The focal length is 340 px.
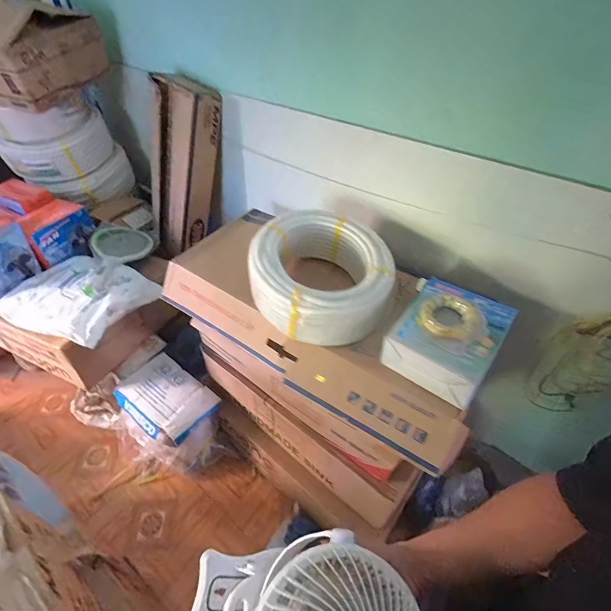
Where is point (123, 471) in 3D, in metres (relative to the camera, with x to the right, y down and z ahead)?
(-0.767, 0.700, 1.437)

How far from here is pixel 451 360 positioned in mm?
755

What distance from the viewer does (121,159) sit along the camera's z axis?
1.783m

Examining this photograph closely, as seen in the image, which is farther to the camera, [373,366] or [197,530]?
[197,530]

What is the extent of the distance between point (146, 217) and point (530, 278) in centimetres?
165.4

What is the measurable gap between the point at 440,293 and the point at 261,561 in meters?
0.714

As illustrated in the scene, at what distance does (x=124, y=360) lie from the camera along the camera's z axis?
56.91 inches

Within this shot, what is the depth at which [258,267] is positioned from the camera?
0.867m

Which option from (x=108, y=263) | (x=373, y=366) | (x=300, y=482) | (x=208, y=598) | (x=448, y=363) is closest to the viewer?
(x=208, y=598)

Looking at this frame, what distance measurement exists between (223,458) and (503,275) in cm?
127.6

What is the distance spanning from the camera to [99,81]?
1605 millimetres

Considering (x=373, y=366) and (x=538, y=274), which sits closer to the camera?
(x=373, y=366)

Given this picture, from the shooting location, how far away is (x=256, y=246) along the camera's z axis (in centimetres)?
90.3

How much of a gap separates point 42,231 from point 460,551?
1705 mm

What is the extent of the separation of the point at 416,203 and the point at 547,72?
1.629 feet

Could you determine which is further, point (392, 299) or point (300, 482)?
point (300, 482)

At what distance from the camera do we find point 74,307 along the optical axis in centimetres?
120.8

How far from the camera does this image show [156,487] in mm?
1441

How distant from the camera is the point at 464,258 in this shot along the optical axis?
111.1 cm

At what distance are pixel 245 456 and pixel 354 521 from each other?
0.523m

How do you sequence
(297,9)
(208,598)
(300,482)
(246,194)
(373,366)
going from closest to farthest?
(208,598), (373,366), (297,9), (300,482), (246,194)

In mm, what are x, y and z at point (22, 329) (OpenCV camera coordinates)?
(-1009, 86, 1213)

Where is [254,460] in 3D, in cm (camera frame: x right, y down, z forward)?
(-21.2, 64.4, 141.7)
